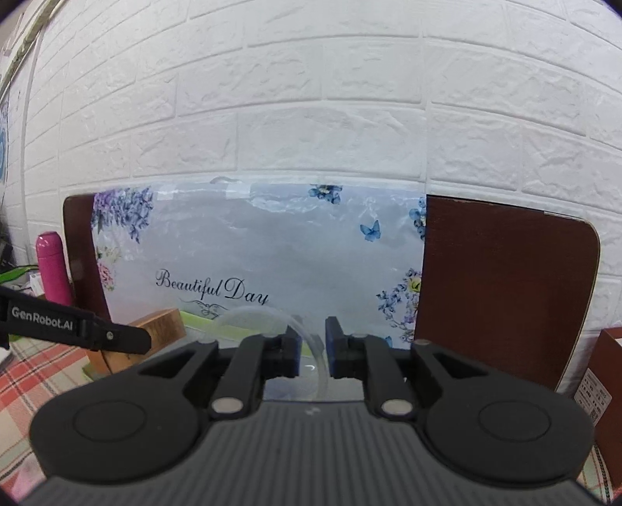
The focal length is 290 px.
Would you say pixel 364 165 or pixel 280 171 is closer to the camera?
pixel 364 165

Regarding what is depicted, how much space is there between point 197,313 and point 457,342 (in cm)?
30.8

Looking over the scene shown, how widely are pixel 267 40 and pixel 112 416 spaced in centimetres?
35.0

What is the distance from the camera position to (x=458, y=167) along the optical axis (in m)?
0.244

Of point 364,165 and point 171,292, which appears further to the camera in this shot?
point 171,292

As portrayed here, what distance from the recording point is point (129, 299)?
0.385 metres

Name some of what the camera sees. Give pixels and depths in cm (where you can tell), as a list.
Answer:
- pink bottle (53, 265)
- brown board (505, 288): 23.3 cm
- red box (606, 382)
- gold carton (155, 327): 31.3 cm

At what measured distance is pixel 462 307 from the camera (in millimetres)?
250

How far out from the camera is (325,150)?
0.278 m

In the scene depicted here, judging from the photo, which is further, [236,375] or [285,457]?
[236,375]

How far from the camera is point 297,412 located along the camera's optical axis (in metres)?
0.055

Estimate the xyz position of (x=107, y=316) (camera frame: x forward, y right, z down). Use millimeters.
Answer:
(426, -375, 119)

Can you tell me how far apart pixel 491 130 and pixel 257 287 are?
29.2 cm

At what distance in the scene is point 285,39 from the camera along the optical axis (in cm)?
25.6

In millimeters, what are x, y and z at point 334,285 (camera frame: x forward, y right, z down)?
(281, 23, 33)

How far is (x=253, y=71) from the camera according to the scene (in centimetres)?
27.6

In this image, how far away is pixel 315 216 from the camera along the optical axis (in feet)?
0.891

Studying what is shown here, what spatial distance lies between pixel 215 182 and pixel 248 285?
4.87 inches
